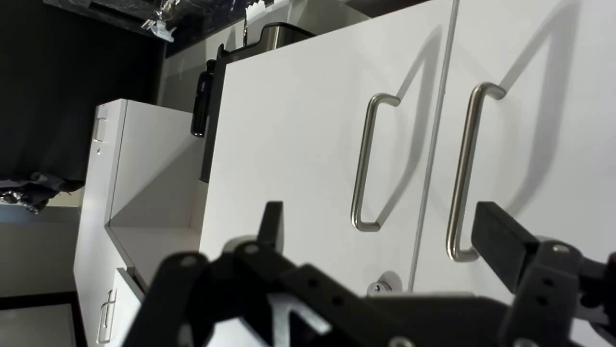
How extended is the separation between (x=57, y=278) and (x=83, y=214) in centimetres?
121.9

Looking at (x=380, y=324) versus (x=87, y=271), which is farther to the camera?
(x=87, y=271)

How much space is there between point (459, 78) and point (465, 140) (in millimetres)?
67

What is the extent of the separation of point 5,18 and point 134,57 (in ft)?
1.838

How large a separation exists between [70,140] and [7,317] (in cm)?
133.8

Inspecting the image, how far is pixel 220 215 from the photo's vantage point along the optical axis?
20.59 inches

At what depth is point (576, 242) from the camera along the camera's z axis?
0.196 meters

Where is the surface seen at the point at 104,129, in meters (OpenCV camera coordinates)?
(-0.909, -0.195, 1.553)

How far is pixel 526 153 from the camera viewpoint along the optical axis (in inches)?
8.68

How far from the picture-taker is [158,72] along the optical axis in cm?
208.7

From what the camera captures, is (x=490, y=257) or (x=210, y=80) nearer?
(x=490, y=257)

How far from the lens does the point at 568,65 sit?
210 millimetres

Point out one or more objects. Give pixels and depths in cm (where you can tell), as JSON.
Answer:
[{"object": "thick silver handle", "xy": [465, 169], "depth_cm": 21.2}, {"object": "round silver lock", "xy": [378, 287]}, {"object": "thin silver handle", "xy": [365, 159], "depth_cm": 28.2}, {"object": "plain white door", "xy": [584, 193], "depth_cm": 19.6}, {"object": "flat white door", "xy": [288, 144], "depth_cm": 41.0}]

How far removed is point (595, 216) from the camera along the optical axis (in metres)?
0.191

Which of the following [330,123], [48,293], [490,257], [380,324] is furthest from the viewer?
[48,293]

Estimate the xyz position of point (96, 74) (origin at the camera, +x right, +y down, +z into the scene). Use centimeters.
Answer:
(-115.5, -53.7, 190.4)

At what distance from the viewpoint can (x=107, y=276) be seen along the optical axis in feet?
3.555

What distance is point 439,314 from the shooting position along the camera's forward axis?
88 millimetres
